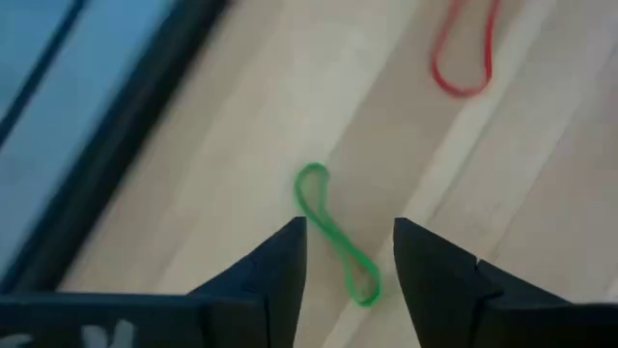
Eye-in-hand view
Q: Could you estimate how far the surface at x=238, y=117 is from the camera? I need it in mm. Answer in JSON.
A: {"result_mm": 170}
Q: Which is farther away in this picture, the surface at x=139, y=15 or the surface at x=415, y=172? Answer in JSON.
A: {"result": "surface at x=139, y=15"}
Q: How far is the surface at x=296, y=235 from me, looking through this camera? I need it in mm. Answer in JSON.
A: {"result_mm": 89}
